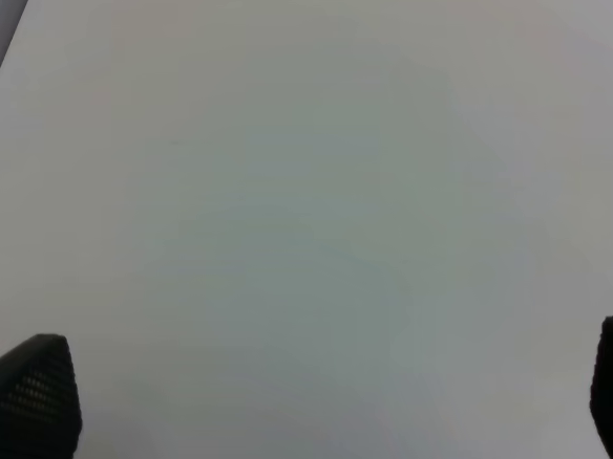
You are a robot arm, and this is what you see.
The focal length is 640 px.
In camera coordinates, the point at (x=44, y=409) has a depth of 10.8 centimetres.
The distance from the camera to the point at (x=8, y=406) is 9.8 centimetres.
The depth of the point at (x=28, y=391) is 10.3 centimetres.
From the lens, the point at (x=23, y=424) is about 10.2 centimetres away.
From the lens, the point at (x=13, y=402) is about 9.9 centimetres away.
